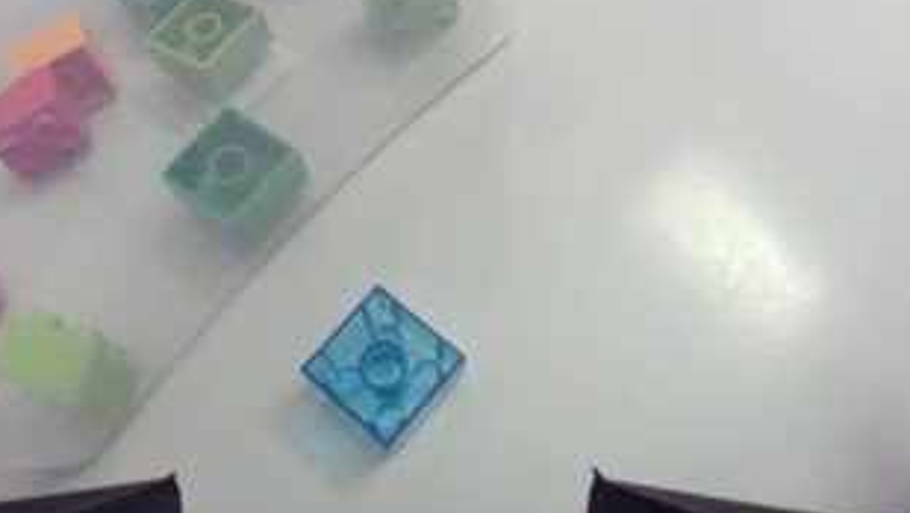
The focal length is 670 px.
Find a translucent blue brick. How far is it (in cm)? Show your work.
Pixel: (387, 361)
Edges: (340, 324), (425, 402)
Span in pixels = sqrt((425 - 340)^2 + (402 - 324)^2) = 115 px
Real span: about 3.1 cm
Distance = focal length * real span / span in pixels = 670 * 3.1 / 115 = 18.1 cm
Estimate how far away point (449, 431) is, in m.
0.190
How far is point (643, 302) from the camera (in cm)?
19.6
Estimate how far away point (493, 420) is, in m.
0.190
